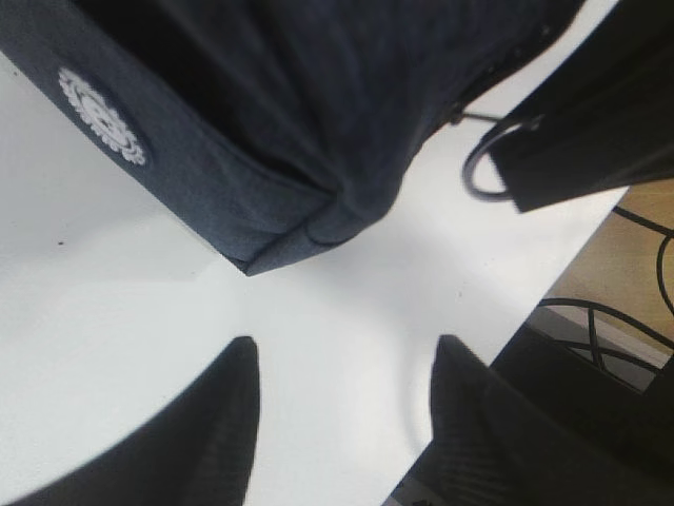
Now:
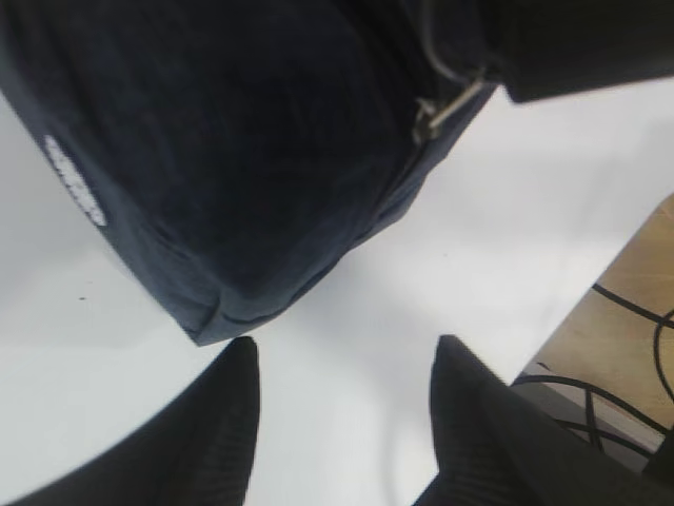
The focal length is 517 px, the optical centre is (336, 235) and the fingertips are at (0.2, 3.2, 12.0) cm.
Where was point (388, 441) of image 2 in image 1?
[406, 377]
